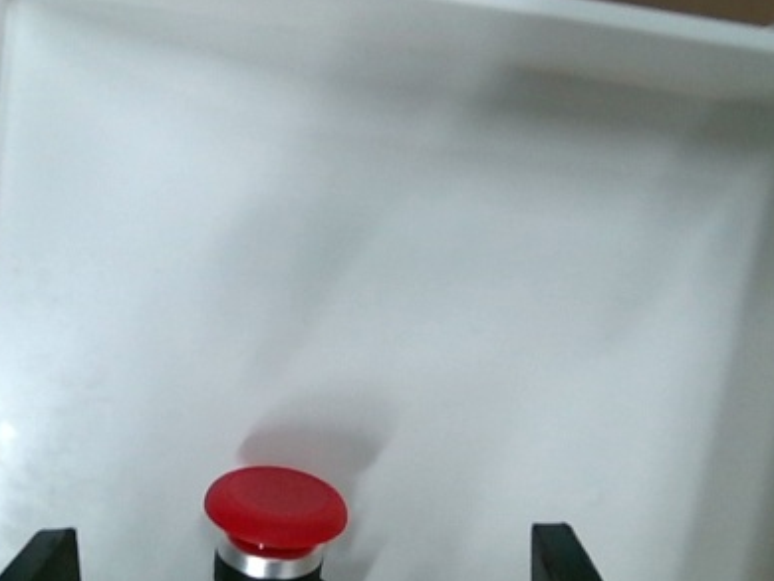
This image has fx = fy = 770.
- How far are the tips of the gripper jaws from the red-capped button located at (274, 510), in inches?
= 1.5
